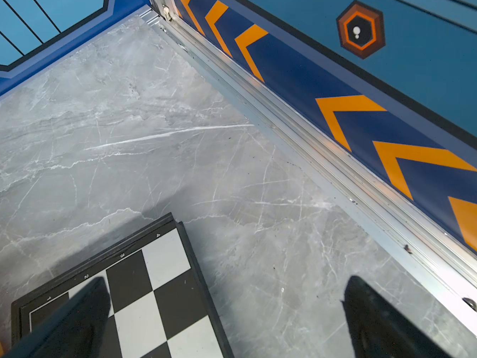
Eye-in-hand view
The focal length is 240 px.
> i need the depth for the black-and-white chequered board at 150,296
20.1 cm
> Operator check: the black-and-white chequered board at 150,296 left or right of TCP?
Left
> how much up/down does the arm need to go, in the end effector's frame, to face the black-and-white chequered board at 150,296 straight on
Down by 10.2 cm
